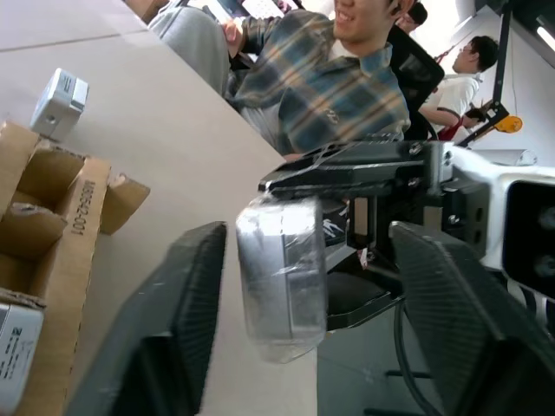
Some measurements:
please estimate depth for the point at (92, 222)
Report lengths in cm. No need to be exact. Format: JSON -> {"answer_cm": 19}
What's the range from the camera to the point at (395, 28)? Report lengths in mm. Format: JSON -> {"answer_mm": 926}
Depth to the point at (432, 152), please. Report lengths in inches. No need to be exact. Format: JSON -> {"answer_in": 6}
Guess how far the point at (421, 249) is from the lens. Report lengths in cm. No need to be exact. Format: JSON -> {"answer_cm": 8}
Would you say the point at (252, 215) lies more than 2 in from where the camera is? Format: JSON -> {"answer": true}
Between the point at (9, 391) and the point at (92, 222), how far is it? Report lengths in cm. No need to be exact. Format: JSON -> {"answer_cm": 10}
